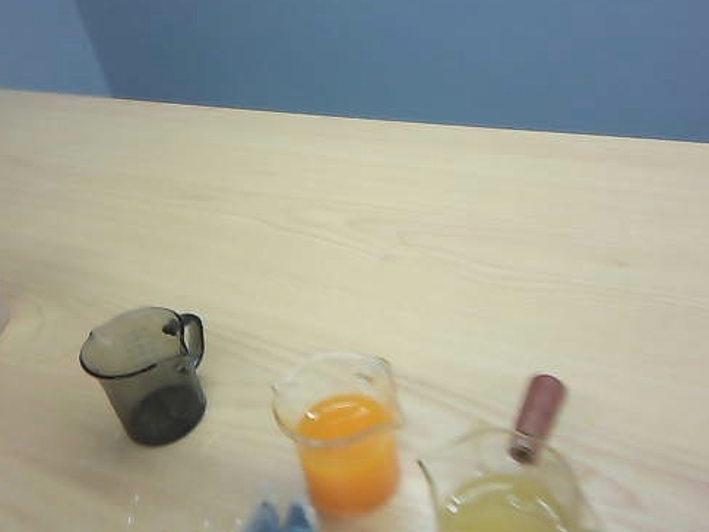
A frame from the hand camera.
> Tell me which of the spot at pixel (377, 529) and the spot at pixel (491, 243) is more distant from the lens.
The spot at pixel (491, 243)
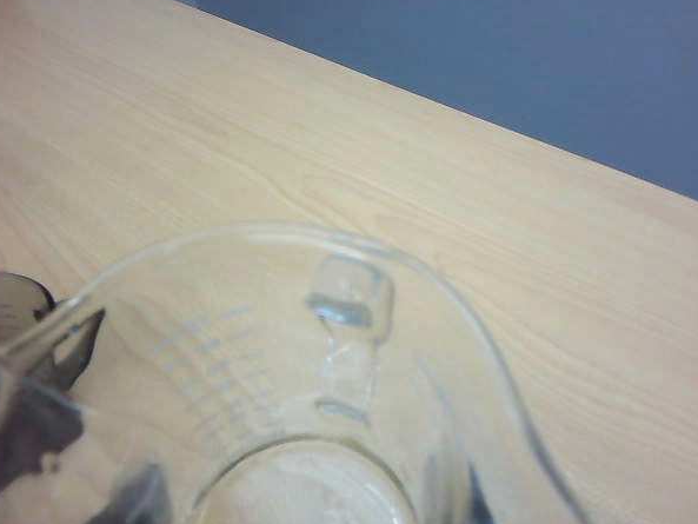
> Tell me which of the spot at pixel (148, 229) and the spot at pixel (30, 1) is more distant from the lens.
The spot at pixel (30, 1)
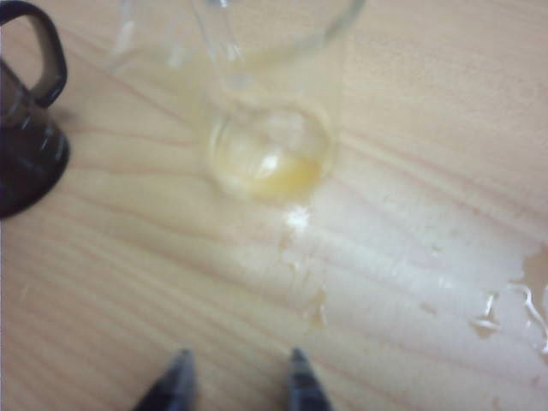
> Tell me which of the spot at pixel (22, 259) and the spot at pixel (347, 356) is more distant from the lens.
The spot at pixel (22, 259)
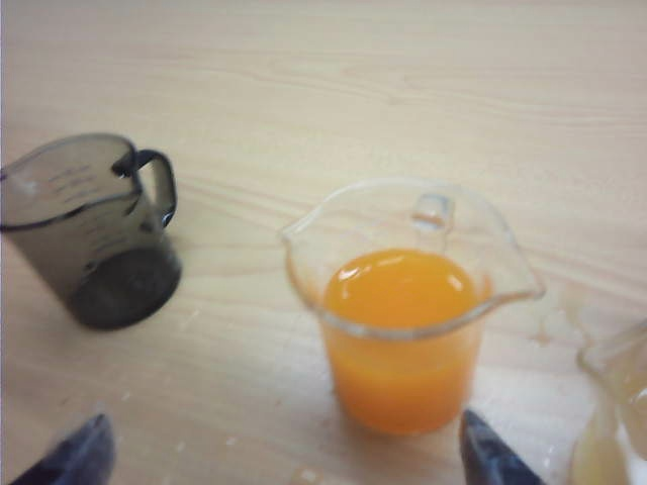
> Tell me which of the spot at pixel (594, 392) and the spot at pixel (361, 143) is more distant from the lens.
The spot at pixel (361, 143)
